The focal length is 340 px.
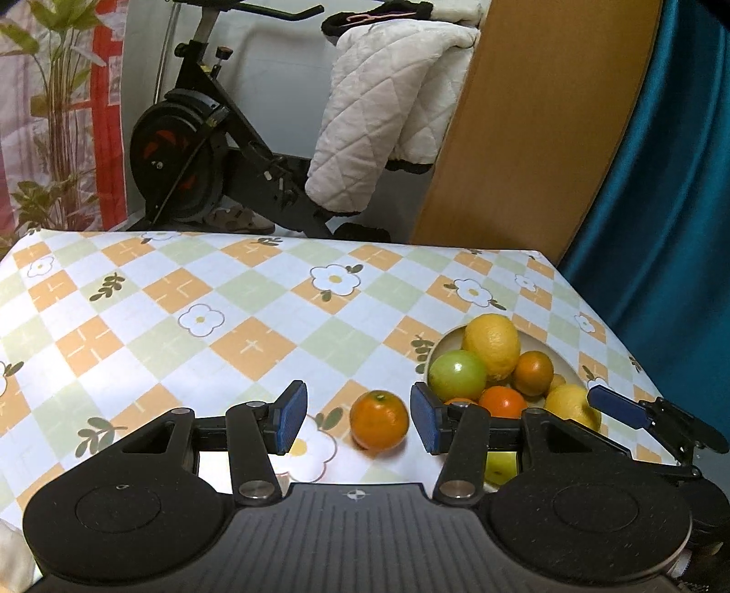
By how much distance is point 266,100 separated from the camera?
1.07 metres

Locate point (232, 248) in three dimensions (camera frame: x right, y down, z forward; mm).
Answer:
(-149, -73, 385)

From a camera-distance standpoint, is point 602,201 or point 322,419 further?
point 602,201

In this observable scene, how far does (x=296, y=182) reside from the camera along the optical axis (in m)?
0.94

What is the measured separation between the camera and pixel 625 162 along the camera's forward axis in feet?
1.44

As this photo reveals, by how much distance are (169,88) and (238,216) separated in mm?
650

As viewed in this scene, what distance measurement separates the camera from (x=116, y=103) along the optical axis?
618 mm

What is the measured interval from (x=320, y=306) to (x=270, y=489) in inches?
11.25

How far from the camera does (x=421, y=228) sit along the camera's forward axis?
0.66 meters

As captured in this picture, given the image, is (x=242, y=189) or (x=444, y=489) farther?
(x=242, y=189)

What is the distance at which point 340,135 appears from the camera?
673 mm

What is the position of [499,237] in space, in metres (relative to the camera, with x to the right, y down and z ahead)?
(0.279, -0.140, 0.624)

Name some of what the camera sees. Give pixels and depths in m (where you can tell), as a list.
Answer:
- exercise bike (192,151): 0.923 m
- wooden panel (525,137): 0.491 m
- flowered tablecloth (228,319): 0.301 m
- teal curtain (675,183)
- plate (555,356)

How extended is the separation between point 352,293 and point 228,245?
163 mm

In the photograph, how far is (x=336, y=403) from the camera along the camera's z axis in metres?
0.26

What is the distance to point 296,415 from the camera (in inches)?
4.75

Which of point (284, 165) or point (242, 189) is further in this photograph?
point (242, 189)

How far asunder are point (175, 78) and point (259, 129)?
17.88 inches
